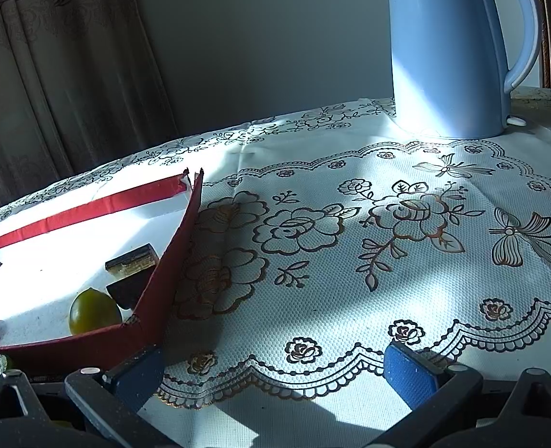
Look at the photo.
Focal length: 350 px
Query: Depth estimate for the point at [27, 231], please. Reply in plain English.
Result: The camera is separated from the point at [27, 231] by 33.7 cm.
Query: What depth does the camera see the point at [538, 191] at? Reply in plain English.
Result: The point at [538, 191] has a depth from the camera of 23.9 cm.
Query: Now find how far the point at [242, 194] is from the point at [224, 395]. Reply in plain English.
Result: The 3D distance between the point at [224, 395] and the point at [242, 194] comes to 21.2 cm.
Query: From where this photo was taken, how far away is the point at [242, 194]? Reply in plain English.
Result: From the viewpoint of this photo, the point at [242, 194] is 33.5 cm away.
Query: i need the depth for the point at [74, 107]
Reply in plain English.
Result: Along the camera's viewing axis, the point at [74, 107] is 89.0 cm out.
